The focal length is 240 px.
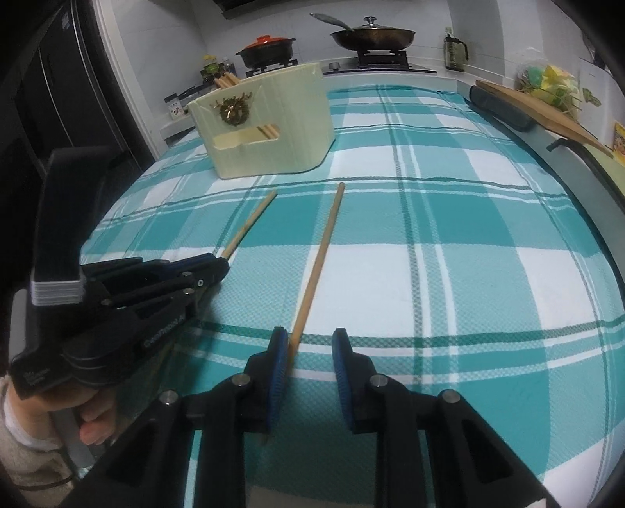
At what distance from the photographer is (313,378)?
0.12 metres

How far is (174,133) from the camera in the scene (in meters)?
0.68

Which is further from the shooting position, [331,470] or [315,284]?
[315,284]

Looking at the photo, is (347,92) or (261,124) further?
(347,92)

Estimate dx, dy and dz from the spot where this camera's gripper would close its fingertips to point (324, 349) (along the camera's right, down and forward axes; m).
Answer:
(0.008, 0.010, 0.006)

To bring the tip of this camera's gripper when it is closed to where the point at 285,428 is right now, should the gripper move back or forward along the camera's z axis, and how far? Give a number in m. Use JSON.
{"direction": "back", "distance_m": 0.020}

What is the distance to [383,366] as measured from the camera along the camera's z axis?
121mm

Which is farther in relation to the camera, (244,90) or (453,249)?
(244,90)

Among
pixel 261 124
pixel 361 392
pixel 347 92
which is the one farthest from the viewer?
pixel 347 92

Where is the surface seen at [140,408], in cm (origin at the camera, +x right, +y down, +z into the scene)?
(-12.6, 10.3, 12.5)

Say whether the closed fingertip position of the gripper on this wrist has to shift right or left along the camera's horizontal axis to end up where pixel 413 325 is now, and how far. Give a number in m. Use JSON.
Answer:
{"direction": "right", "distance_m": 0.061}

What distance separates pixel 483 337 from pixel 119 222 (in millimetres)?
519

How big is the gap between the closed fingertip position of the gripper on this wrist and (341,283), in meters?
0.05

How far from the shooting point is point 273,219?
221 millimetres

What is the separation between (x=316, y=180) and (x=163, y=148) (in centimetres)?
82.5

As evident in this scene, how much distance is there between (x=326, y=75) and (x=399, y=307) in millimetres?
747

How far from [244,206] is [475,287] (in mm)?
229

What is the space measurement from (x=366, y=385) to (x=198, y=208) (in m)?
0.28

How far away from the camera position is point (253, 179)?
0.28m

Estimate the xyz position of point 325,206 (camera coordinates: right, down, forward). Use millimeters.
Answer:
(15, -59, 216)

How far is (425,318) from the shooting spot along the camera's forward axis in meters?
0.13

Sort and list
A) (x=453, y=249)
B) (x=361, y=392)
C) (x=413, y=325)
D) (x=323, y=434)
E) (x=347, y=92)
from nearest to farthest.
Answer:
1. (x=361, y=392)
2. (x=323, y=434)
3. (x=413, y=325)
4. (x=453, y=249)
5. (x=347, y=92)

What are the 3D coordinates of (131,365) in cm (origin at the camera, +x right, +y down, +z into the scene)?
(-8.3, 4.4, 8.4)

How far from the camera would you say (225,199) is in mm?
267

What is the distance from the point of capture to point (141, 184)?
43.4 centimetres

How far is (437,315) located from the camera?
0.13 metres

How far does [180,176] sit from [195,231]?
0.21 m
